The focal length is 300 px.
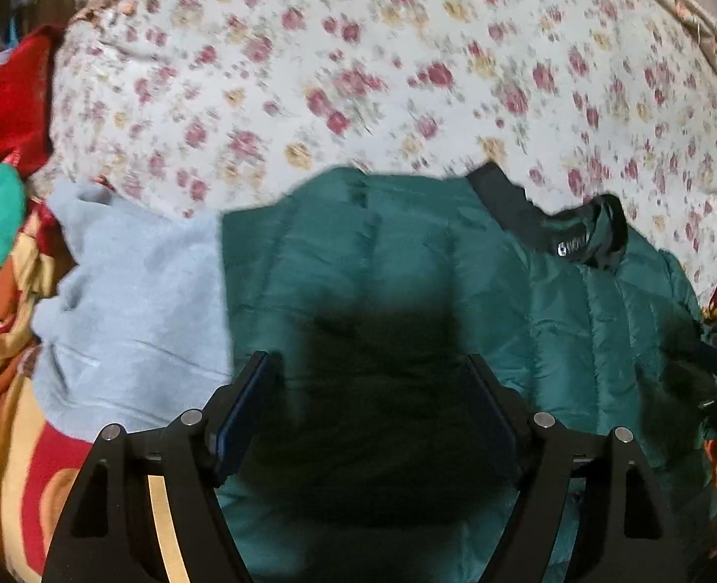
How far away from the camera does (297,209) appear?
192 mm

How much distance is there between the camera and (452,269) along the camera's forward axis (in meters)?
0.169

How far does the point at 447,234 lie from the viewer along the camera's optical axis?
0.186 metres

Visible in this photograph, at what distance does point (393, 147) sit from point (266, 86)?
0.470ft

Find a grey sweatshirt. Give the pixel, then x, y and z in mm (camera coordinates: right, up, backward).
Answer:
[133,306], at (-179, -13, -193)

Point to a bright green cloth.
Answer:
(0, 218)

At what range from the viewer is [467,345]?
151 mm

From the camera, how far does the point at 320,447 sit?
0.128 m

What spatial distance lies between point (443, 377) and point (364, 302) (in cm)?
5.6

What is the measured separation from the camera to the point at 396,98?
22.7 centimetres

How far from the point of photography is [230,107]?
24.6 centimetres

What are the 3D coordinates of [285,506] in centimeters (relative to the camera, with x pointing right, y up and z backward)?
(-3.5, -10.0, -11.4)

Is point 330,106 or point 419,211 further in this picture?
point 330,106

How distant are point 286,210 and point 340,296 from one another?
0.246 ft

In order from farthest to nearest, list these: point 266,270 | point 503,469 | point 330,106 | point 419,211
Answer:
1. point 330,106
2. point 419,211
3. point 266,270
4. point 503,469

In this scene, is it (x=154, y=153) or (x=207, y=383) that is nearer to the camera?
(x=207, y=383)

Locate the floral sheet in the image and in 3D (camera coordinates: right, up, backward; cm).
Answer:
[370,60], at (0.9, 20.8, -21.7)

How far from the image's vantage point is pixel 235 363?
5.60 inches

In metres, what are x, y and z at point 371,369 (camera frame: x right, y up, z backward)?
(0.006, -0.038, -0.144)

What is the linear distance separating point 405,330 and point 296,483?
0.306ft
